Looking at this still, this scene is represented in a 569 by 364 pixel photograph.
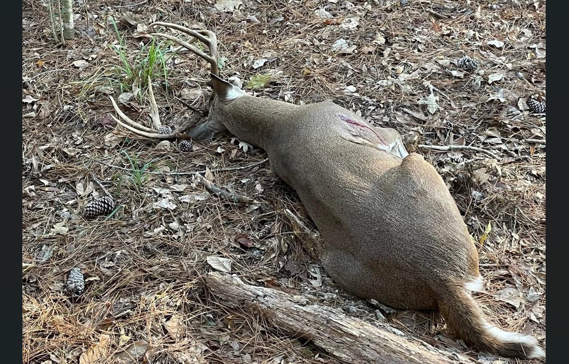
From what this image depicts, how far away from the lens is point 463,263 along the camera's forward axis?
8.93ft

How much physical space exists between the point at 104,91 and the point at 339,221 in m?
3.14

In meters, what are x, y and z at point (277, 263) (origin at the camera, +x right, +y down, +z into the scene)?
(-0.05, 0.56, 3.36)

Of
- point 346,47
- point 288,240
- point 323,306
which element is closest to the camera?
point 323,306

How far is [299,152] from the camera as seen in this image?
3.68 metres

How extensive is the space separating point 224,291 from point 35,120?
3.03 metres

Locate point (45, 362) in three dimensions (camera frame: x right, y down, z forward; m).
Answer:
(-1.38, 1.04, 2.80)

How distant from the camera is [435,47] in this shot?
5094 millimetres

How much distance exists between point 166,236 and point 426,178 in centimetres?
190

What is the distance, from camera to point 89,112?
485 cm

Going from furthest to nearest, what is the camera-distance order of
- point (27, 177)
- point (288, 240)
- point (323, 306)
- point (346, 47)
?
point (346, 47) > point (27, 177) > point (288, 240) > point (323, 306)

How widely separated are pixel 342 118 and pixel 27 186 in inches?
107

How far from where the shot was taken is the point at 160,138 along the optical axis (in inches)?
178

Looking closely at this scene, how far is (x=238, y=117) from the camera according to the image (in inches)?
173

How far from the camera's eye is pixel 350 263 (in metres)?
3.05

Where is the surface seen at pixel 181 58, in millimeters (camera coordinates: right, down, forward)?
(-1138, -1364, 5379)

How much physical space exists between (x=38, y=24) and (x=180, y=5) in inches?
67.2

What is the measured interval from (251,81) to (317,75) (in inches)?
27.1

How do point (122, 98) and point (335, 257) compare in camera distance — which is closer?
point (335, 257)

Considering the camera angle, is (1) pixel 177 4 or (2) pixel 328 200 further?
(1) pixel 177 4

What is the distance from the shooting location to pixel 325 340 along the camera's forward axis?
2686mm

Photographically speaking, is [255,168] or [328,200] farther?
[255,168]

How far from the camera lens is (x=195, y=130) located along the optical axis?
4555 mm
